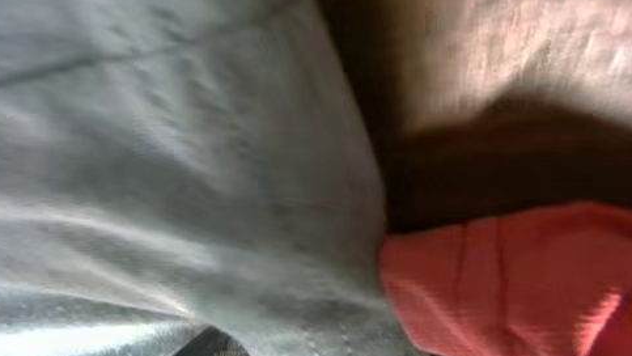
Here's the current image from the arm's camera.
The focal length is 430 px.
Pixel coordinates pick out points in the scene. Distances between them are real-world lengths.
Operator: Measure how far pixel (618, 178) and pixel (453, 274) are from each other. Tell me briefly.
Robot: Straight line: 3.2 cm.
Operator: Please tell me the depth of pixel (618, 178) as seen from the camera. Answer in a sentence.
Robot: It's roughly 6.7 cm from the lens.
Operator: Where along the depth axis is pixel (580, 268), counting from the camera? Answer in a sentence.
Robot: Its depth is about 6.1 cm.
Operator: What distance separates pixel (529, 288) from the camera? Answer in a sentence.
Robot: That's 6.3 cm.
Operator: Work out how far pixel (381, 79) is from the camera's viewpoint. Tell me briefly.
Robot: About 7.0 cm from the camera.
